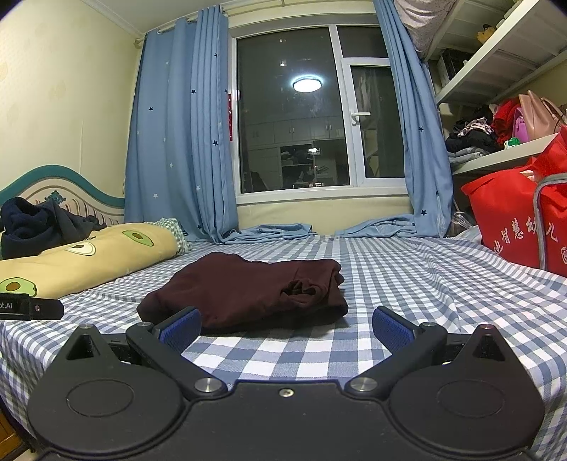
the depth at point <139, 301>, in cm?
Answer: 51.6 cm
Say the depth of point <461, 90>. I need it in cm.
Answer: 109.1 cm
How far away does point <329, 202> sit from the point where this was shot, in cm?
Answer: 165.9 cm
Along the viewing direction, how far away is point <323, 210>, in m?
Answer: 1.672 m
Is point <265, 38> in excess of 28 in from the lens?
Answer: yes
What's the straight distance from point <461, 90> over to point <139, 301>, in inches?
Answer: 69.9 in
